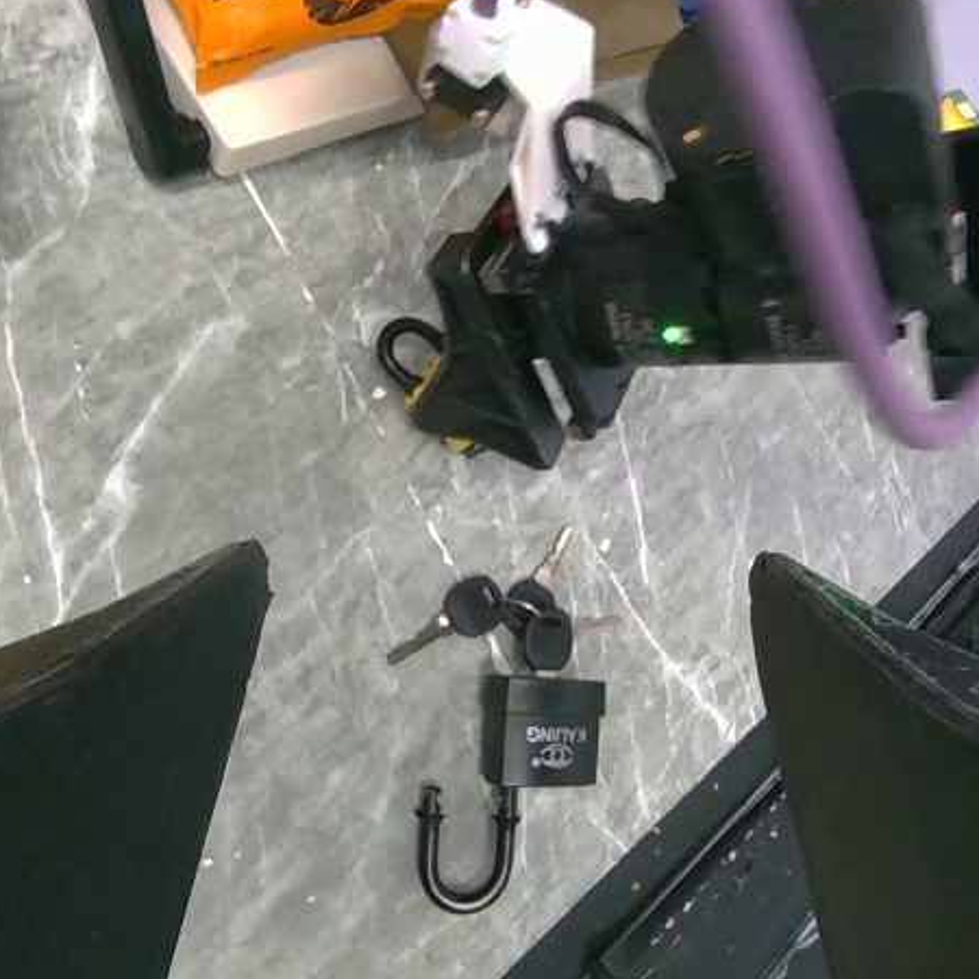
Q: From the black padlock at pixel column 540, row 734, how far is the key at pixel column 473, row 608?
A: About 0.065 m.
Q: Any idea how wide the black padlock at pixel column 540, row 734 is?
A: About 0.054 m.
